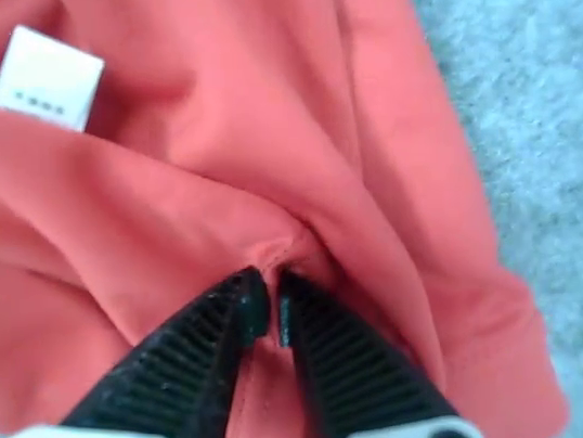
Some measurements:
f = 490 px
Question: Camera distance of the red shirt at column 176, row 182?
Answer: 12.1 cm.

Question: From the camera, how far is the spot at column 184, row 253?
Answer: 13.1 cm.

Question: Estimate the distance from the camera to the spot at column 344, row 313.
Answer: 11.0 cm.

